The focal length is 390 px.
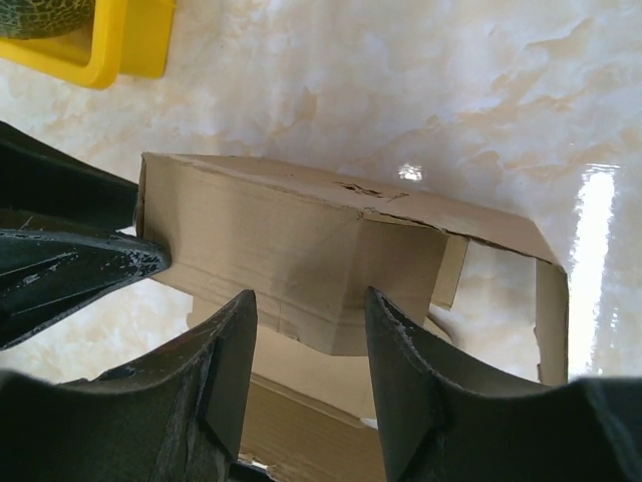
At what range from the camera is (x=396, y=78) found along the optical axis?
22.2 centimetres

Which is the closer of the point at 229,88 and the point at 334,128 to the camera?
the point at 334,128

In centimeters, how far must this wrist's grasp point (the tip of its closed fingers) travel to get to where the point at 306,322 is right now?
1.1

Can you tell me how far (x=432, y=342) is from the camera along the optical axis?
9.4 centimetres

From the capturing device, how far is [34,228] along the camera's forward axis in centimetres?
14.3

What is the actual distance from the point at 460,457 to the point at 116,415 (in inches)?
1.89

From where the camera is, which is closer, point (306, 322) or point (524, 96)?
point (306, 322)

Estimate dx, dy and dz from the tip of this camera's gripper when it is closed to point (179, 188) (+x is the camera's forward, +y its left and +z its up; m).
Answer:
(0.022, 0.058, 0.045)

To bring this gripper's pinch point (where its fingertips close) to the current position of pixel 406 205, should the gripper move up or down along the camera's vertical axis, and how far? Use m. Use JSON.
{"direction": "up", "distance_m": 0.036}

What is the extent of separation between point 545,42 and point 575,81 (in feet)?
0.080

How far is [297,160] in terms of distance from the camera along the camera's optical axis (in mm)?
255

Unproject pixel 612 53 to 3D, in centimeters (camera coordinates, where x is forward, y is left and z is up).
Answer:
(18.2, -13.7, 8.9)

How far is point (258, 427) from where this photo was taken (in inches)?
10.51

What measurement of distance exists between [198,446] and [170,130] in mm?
265

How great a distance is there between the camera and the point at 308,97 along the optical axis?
0.802 ft

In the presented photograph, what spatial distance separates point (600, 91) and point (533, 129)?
3.2 centimetres

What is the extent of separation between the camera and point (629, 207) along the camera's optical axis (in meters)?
0.190

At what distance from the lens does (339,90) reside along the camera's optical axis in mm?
236

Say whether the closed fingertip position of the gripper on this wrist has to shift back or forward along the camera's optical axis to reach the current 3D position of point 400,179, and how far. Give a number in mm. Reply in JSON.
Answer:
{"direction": "forward", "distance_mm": 82}

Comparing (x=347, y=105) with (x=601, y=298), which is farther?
(x=347, y=105)

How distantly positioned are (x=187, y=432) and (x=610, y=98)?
22.5 cm

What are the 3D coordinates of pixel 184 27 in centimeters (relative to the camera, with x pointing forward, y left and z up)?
(27.1, 9.5, 15.1)

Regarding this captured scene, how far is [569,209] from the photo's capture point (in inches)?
7.88

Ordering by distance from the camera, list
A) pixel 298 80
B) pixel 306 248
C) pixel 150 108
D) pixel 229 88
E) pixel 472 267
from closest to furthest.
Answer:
pixel 306 248
pixel 472 267
pixel 298 80
pixel 229 88
pixel 150 108

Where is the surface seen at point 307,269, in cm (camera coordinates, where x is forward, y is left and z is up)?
(14.9, 0.5, -1.0)

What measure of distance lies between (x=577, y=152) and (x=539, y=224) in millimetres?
40

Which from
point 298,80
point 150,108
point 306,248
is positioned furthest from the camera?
point 150,108
